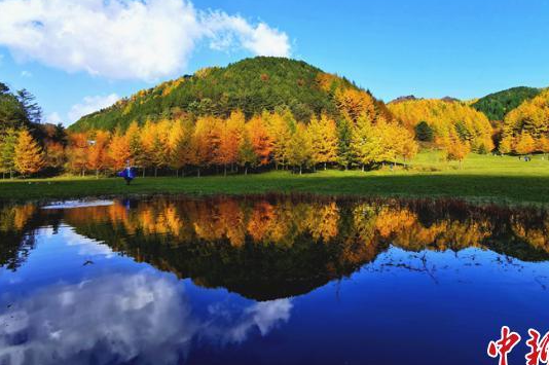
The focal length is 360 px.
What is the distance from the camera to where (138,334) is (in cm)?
682

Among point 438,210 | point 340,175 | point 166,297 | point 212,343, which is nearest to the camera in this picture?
point 212,343

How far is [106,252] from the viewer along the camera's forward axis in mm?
13106

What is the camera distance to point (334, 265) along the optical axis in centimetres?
1137

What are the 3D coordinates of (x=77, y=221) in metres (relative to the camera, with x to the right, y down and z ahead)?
(-11.00, 2.18, 19.59)

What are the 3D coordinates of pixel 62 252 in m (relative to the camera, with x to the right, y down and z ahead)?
(-7.88, 2.59, 13.06)

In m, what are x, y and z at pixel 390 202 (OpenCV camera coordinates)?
(8.56, 1.43, 27.08)

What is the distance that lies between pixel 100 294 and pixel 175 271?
2.27 meters

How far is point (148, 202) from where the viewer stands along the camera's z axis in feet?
95.0

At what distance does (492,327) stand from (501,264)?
16.7 ft

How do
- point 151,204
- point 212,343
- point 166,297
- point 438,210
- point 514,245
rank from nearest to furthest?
point 212,343 → point 166,297 → point 514,245 → point 438,210 → point 151,204

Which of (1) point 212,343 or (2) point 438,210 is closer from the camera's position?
(1) point 212,343

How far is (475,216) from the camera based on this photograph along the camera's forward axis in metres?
20.2

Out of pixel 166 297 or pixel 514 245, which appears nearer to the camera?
pixel 166 297

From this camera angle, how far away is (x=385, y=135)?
80575 mm

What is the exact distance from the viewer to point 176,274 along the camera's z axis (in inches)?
413

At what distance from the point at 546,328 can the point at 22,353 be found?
9652 millimetres

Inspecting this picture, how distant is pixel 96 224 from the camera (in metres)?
18.6

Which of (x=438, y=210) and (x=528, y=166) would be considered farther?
(x=528, y=166)

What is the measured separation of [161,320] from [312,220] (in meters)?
12.9

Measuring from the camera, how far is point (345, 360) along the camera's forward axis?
5.93 meters

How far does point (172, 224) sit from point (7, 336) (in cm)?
1177

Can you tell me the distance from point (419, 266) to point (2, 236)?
1696 centimetres
